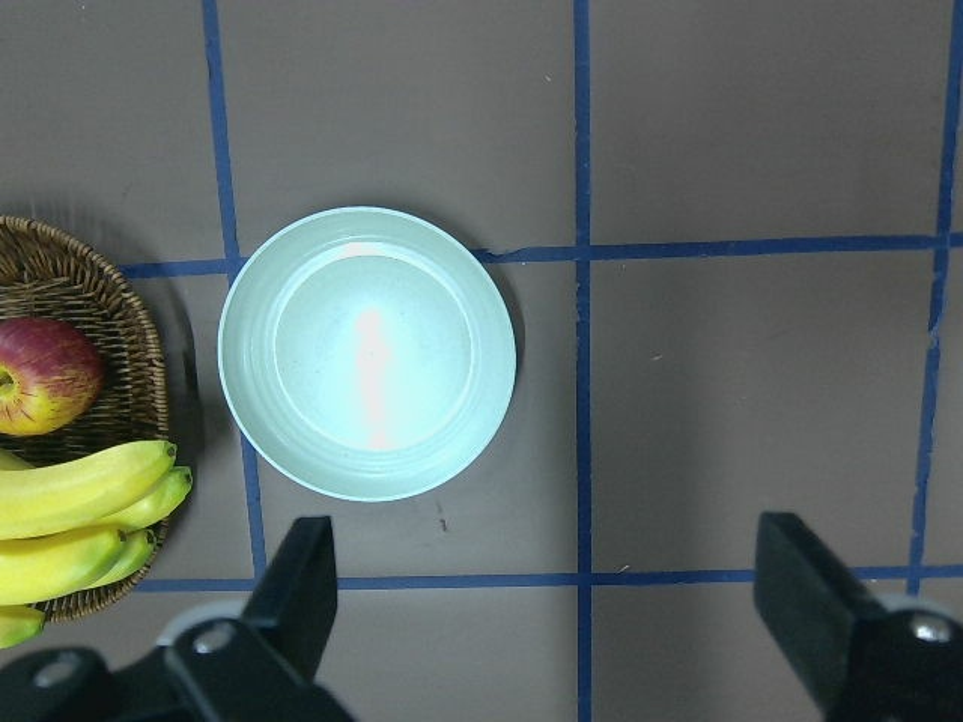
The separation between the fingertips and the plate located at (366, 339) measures 34.1 cm.
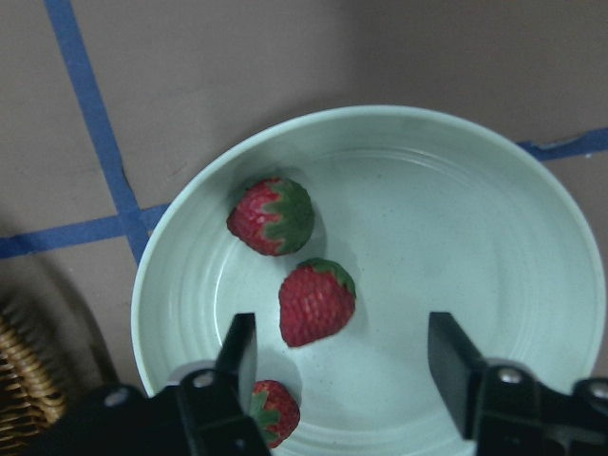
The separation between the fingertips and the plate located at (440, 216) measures 6.6 cm.
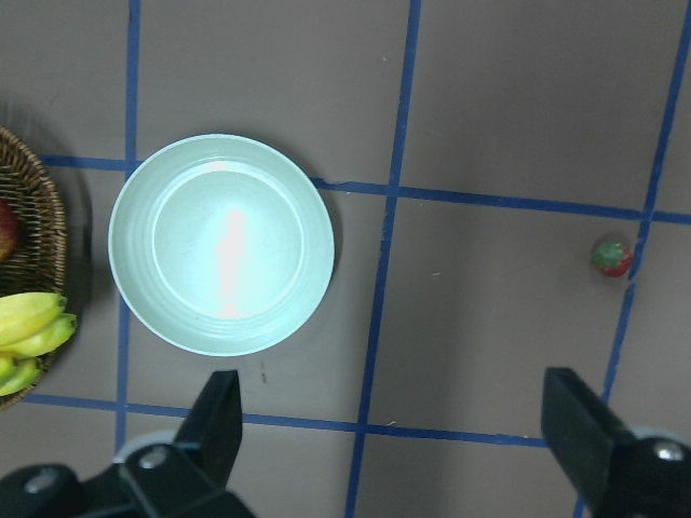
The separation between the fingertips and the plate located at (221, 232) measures 33.5 cm.
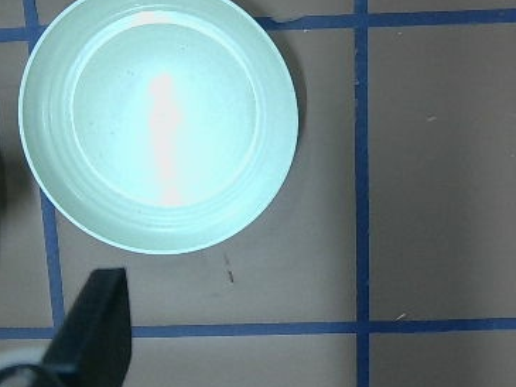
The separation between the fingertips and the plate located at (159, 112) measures 34.1 cm.
